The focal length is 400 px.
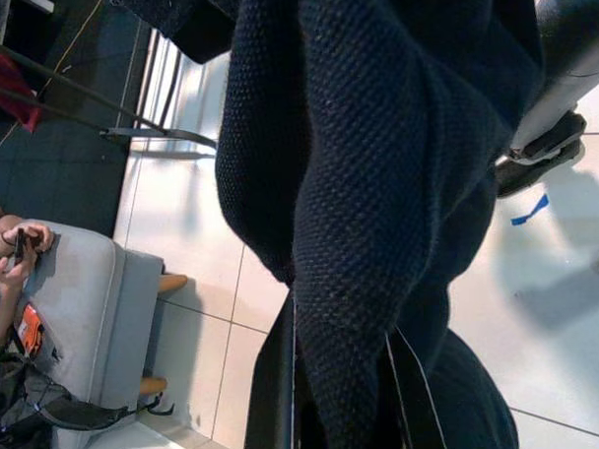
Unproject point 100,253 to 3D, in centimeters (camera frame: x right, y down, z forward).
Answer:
(-47.6, 7.0, 95.4)

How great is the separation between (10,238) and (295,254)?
121.0 cm

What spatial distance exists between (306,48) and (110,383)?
1.085 metres

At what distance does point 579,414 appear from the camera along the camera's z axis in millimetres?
701

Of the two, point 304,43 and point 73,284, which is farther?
point 73,284

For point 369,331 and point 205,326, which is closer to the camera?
point 369,331

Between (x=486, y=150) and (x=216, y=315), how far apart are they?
111.1 centimetres

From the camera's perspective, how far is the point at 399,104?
63mm

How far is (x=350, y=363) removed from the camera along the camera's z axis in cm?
6.2

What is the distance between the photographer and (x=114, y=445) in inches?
39.46

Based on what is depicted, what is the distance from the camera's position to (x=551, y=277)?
74.9 cm

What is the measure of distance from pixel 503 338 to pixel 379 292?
33.32 inches

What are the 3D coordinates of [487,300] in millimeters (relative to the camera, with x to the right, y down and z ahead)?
(383, 156, 807)

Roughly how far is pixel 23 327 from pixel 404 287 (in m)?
1.223

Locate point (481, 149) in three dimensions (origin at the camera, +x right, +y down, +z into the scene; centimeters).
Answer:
(3.6, -1.5, 7.9)

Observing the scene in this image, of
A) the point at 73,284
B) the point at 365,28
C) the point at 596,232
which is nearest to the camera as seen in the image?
the point at 365,28

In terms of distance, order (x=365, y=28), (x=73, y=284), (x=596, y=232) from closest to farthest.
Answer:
(x=365, y=28), (x=596, y=232), (x=73, y=284)

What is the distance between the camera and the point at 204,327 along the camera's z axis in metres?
1.141

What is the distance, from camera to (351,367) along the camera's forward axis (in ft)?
0.203

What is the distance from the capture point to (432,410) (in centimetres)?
6.1

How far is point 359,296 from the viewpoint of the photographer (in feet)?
0.202

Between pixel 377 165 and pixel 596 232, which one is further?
pixel 596 232
